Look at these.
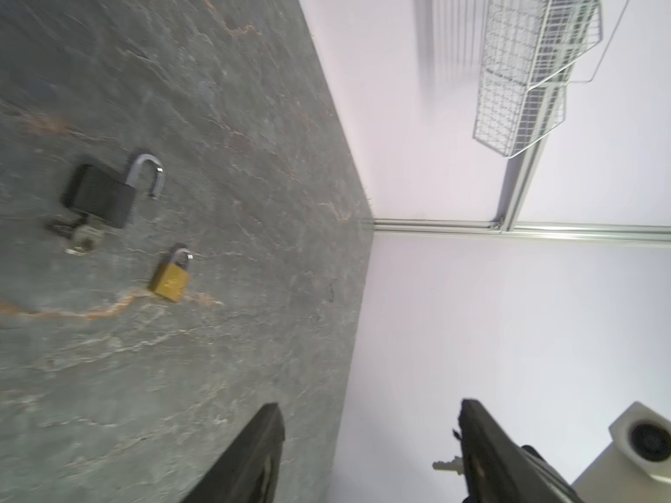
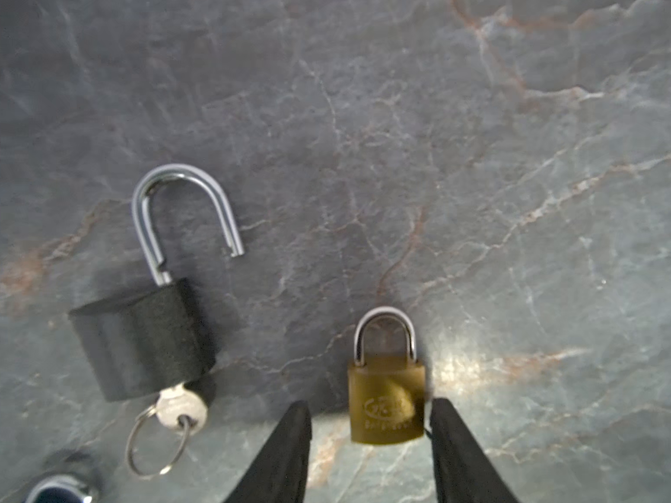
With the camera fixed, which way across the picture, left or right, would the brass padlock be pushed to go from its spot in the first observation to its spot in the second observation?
Right
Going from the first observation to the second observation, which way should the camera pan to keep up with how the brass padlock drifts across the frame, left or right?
Right
